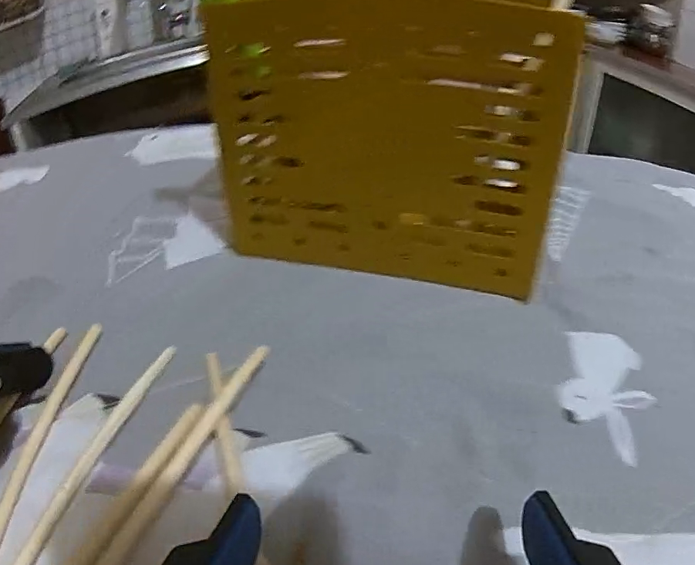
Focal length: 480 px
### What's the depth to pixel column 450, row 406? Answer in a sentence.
The range from the camera to pixel column 450, row 406 is 0.161 m.

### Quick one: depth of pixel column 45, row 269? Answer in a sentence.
The distance between the lens and pixel column 45, row 269 is 0.248 m.

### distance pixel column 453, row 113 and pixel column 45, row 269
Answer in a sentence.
Measured in 3D, the distance from pixel column 453, row 113 to pixel column 45, row 269 is 0.240 m.

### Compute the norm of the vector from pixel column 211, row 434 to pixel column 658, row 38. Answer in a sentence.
The estimated distance from pixel column 658, row 38 to pixel column 211, row 434 is 1.960 m.

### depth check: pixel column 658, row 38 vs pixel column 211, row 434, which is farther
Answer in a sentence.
Seen from the camera, of pixel column 658, row 38 and pixel column 211, row 434 the further one is pixel column 658, row 38.

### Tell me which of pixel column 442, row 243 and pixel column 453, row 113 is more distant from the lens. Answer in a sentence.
Measured from the camera, the farther of pixel column 442, row 243 and pixel column 453, row 113 is pixel column 442, row 243.

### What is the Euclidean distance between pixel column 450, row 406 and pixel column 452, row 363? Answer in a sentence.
The segment joining pixel column 450, row 406 and pixel column 452, row 363 has a length of 0.021 m.

